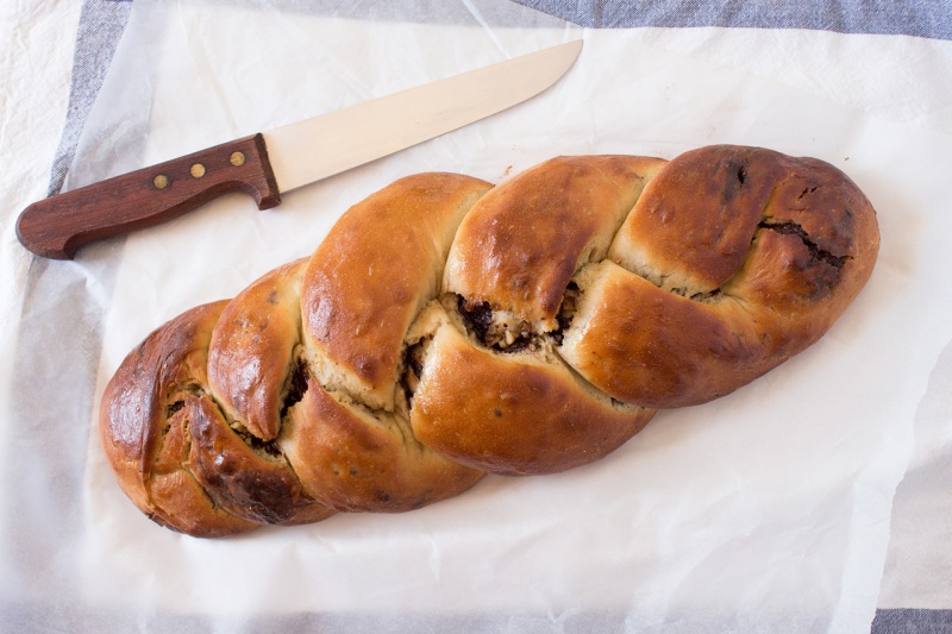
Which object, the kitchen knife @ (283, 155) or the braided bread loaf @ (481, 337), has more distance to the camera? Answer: That's the kitchen knife.
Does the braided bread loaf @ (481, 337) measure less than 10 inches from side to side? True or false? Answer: True.
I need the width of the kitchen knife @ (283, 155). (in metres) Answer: Close to 0.029 metres.
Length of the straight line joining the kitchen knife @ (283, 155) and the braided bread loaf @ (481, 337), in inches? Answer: They're about 5.9 inches apart.
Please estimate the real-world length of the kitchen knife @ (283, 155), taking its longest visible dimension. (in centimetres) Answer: Best guess, 28.4 centimetres.
